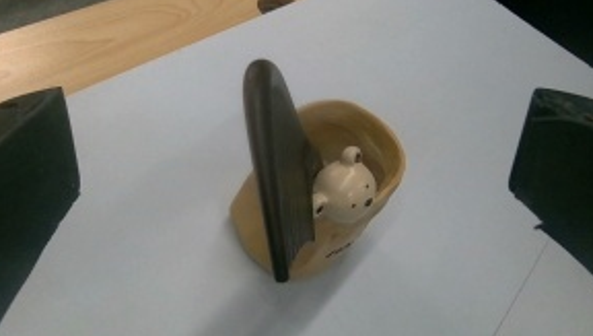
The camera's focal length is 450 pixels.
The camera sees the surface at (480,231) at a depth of 34 cm.
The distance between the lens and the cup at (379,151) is 26 cm.
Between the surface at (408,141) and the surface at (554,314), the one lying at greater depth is the surface at (408,141).
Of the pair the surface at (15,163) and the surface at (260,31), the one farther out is the surface at (260,31).
